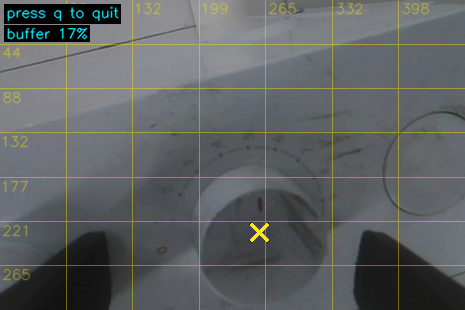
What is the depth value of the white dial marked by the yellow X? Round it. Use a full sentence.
The distance from the camera to the white dial marked by the yellow X is 5 inches.
